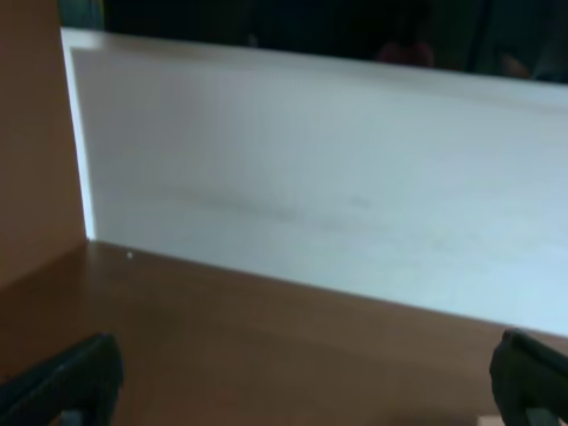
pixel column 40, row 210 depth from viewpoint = 675 millimetres
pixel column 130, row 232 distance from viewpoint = 781 millimetres
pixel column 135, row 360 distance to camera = 496 millimetres
